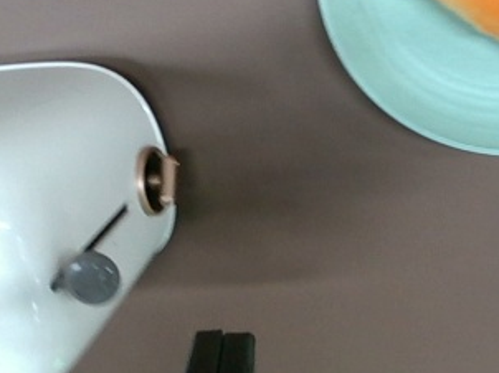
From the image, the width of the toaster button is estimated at 0.023 meters.
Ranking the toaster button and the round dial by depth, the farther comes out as the round dial.
